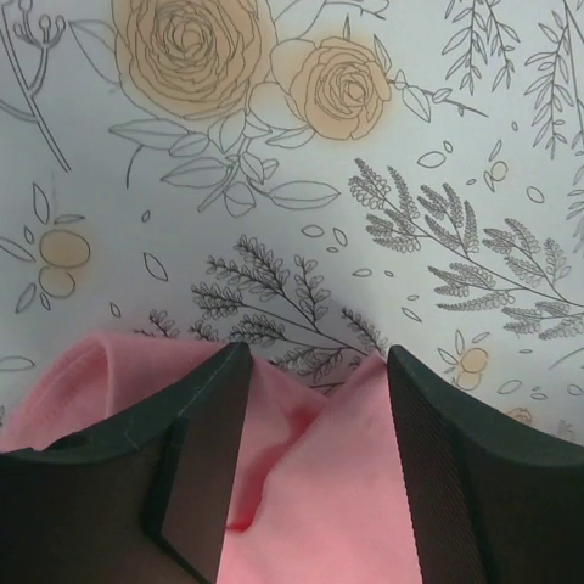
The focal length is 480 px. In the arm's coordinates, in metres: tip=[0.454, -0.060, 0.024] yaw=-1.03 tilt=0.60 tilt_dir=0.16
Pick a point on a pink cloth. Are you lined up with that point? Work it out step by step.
Pink cloth: pixel (319, 514)
Where the gripper would land if it went straight down: (308, 343)
Offset right in the image: about 0.001 m
Offset up in the image: about -0.059 m
Image right, in the arm's axes = (cos(yaw), sin(yaw)) = (cos(-1.03), sin(-1.03)) = (0.515, -0.857)
Image up, in the arm's axes = (-sin(yaw), cos(yaw)) = (0.857, 0.515)
Move = offset right * image right + offset up * image up = 0.001 * (0.515, -0.857) + (-0.059) * (0.857, 0.515) = (-0.050, -0.031) m
Goal = tip + move = (0.454, -0.060) + (-0.050, -0.031) = (0.404, -0.091) m
Length of the move = sqrt((-0.050)^2 + (-0.031)^2) = 0.059 m
Lined up (within 0.02 m)? 0.059 >= 0.02, so no
